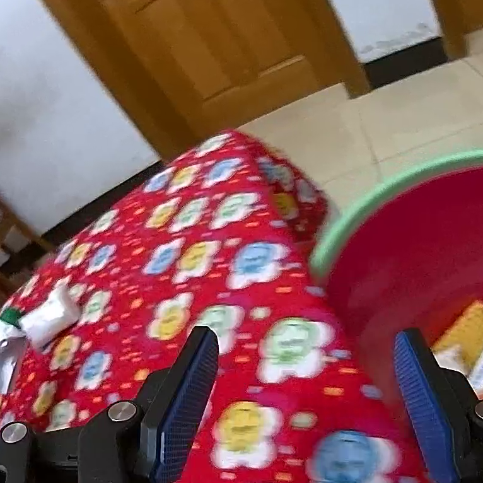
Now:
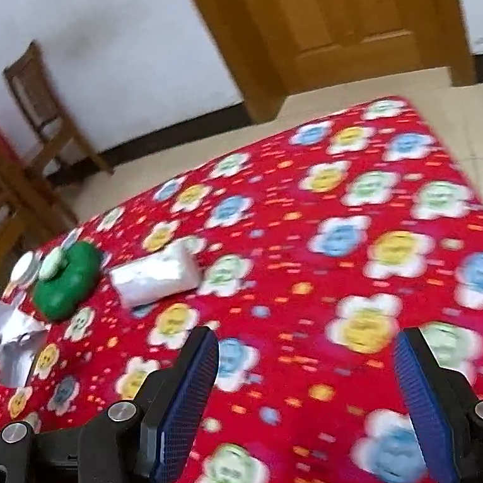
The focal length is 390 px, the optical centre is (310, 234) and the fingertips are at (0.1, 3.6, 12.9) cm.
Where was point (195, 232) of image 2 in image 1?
[79, 280]
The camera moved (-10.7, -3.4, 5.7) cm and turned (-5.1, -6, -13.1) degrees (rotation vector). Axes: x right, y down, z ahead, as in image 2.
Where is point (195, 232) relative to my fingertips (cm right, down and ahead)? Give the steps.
Same point in image 1: (79, 280)
Lens distortion: too large to triangulate
Depth by eye: about 32.7 cm
Right of the camera: about -9.9 cm
Down from the camera: about -0.2 cm
Offset = (right, down, depth) - fingertips = (-9.9, -0.2, 32.7) - (0.1, 3.6, 12.9) = (-10.0, -3.8, 19.8) cm
Between the fingers? no
